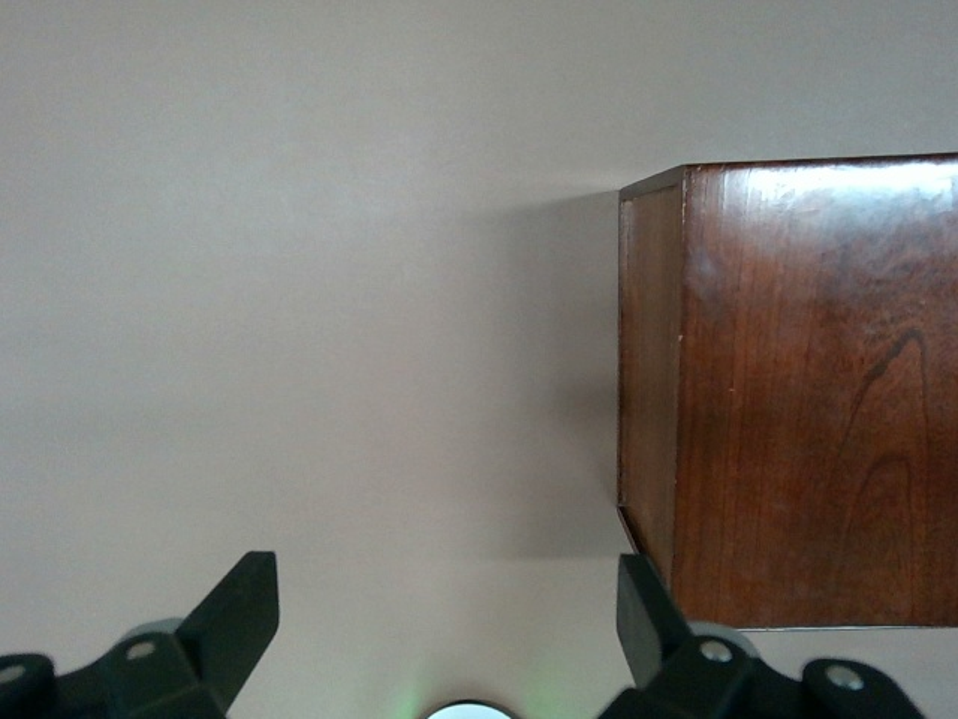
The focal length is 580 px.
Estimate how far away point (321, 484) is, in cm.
65.1
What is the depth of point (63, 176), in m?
0.588
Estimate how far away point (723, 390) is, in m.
0.400
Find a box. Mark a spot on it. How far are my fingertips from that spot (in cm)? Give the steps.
Where the fingertips would meet: pixel (447, 585), depth ≈ 16.4 cm
Box: pixel (794, 390), depth ≈ 39.8 cm
Forward = object depth - fingertip depth = 39.8 - 16.4 = 23.4 cm
Right of the fingertips ≈ 22.5 cm
Down from the fingertips ≈ -4.6 cm
Total distance = √(forward² + right² + down²) = √(23.4² + 22.5² + (-4.6)²) = 32.8 cm
